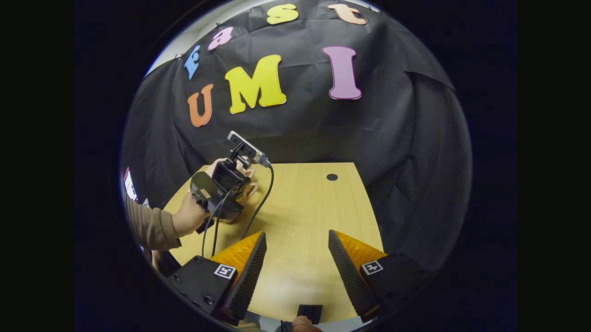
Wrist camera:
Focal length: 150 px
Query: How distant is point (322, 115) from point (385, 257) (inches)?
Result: 30.1 inches.
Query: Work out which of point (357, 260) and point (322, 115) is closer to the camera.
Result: Point (357, 260).
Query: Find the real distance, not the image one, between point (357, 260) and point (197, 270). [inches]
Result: 4.4 inches.
